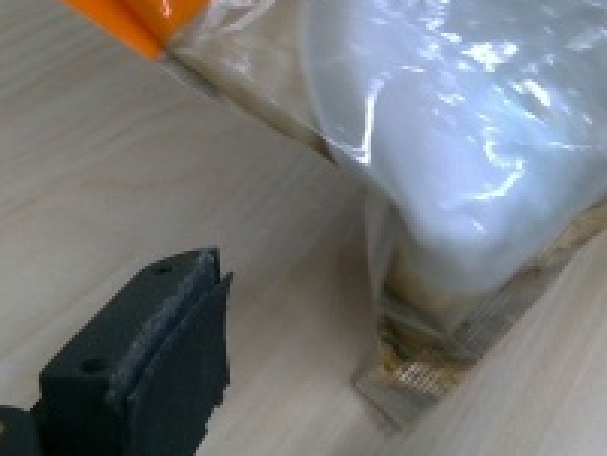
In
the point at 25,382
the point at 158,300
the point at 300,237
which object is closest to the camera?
the point at 158,300

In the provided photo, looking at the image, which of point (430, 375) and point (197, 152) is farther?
point (197, 152)

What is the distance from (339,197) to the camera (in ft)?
0.60

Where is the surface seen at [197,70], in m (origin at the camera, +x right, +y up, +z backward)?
(-0.016, 0.025, -0.109)

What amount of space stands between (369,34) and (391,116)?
0.01 meters

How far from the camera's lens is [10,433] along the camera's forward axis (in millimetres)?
69

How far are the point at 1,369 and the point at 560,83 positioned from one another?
0.12 metres

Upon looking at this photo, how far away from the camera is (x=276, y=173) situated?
0.18 m

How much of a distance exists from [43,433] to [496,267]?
67mm

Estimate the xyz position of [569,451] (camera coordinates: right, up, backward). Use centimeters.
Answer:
(6.2, -5.2, -14.5)

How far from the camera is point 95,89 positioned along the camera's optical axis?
19.4 centimetres

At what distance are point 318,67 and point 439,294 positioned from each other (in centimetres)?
4.2

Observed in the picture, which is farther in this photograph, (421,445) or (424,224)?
(421,445)

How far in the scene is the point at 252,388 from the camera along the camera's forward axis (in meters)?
0.15

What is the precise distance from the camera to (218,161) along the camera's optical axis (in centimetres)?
18.4

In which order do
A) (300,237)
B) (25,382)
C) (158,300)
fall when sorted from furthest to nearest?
1. (300,237)
2. (25,382)
3. (158,300)

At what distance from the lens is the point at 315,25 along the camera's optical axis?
0.11 m

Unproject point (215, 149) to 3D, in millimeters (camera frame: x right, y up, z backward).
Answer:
(-23, 22, -187)

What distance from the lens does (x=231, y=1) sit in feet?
0.36

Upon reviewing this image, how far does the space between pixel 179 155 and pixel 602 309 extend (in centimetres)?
12.2

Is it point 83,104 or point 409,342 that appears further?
point 83,104

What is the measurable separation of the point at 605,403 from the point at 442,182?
0.295 feet

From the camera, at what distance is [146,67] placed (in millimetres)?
203
